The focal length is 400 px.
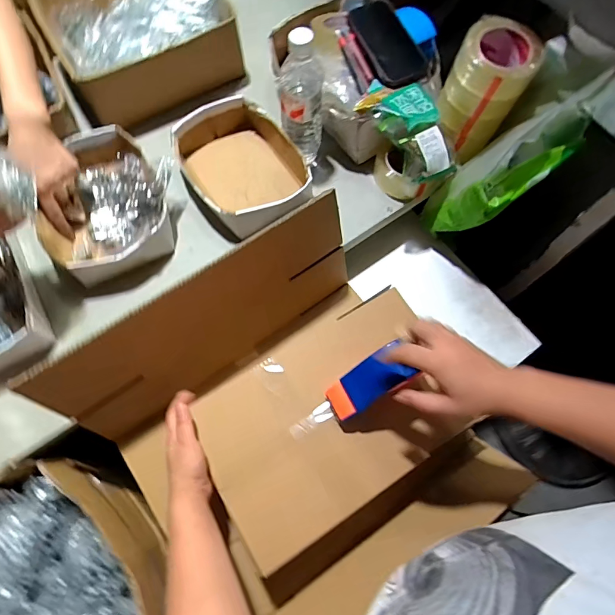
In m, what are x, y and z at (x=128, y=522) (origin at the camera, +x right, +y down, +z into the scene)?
(-0.275, 0.330, 0.613)

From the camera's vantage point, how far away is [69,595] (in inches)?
21.47

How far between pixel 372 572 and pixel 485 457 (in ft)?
0.778

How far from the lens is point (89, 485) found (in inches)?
23.44

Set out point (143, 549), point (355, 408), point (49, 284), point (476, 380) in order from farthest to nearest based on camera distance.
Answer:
1. point (49, 284)
2. point (143, 549)
3. point (355, 408)
4. point (476, 380)

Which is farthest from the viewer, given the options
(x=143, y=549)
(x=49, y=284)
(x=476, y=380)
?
(x=49, y=284)

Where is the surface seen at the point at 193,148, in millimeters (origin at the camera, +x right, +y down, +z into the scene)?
(-216, -301, 755)

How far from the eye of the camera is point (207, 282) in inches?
25.68

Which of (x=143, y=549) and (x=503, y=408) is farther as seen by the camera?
(x=143, y=549)

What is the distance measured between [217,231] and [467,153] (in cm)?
51.6

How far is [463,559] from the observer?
34.2cm

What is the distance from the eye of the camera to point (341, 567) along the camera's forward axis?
1.907 ft

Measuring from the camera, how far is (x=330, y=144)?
2.480 feet

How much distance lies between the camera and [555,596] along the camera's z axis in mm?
256

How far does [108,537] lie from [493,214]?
2.455 feet

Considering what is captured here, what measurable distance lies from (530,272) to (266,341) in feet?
2.349

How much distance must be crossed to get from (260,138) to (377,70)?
0.788 feet

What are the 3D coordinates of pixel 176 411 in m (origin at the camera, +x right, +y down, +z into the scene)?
(-0.174, 0.138, 0.532)

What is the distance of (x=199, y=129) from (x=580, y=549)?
782 mm

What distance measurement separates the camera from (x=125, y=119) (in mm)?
747

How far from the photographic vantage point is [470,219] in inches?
26.45

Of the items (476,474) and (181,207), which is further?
(181,207)
